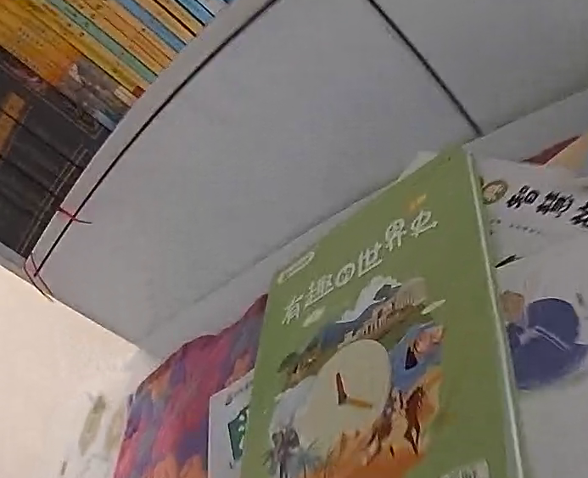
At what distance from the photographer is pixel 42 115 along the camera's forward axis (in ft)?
1.50

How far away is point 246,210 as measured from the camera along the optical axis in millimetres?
478

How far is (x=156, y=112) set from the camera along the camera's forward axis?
0.42m

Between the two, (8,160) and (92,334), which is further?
(92,334)

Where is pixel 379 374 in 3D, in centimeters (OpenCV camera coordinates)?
(3.9, 6.1, 22.9)

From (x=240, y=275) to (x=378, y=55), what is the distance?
265 millimetres

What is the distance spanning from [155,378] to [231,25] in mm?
349

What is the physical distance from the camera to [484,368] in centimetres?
18.0

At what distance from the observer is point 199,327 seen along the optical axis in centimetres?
53.5

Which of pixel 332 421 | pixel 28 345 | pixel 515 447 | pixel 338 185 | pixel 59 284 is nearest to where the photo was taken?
pixel 515 447

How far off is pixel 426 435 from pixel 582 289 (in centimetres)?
8.5

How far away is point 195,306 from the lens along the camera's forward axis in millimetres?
578

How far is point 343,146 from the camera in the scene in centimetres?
41.3

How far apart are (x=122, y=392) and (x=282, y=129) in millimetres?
408

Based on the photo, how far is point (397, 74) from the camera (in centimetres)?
36.0

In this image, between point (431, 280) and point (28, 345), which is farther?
point (28, 345)

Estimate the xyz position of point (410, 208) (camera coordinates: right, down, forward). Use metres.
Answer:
(0.065, -0.018, 0.293)

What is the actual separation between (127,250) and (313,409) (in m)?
0.35

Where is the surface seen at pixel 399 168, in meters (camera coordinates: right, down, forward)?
(0.081, -0.058, 0.416)

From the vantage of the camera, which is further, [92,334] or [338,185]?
[92,334]

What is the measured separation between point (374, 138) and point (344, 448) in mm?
254

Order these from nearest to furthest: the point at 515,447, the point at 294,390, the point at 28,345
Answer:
the point at 515,447 → the point at 294,390 → the point at 28,345

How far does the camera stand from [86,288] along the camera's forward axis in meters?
0.59
